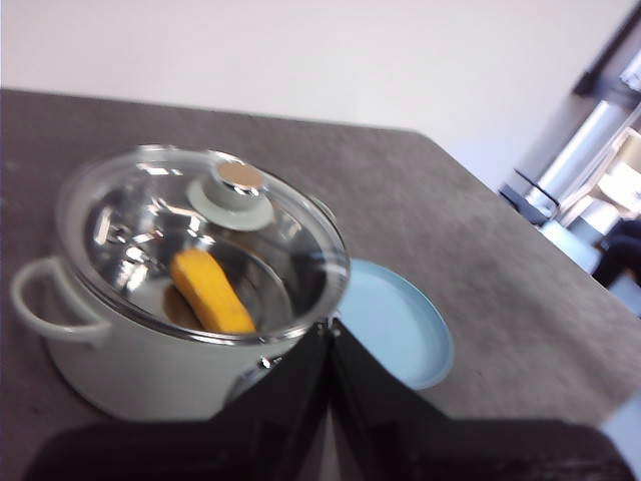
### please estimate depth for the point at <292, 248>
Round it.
46 cm.

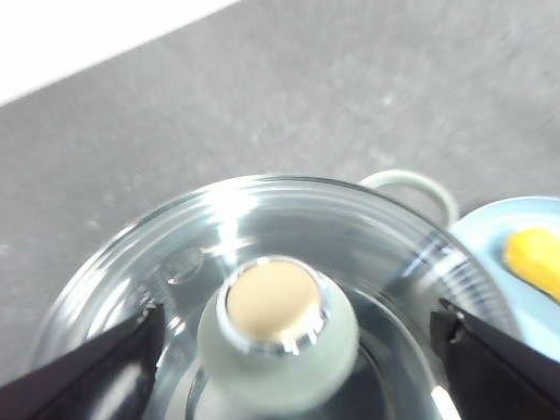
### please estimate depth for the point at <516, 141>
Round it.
49 cm.

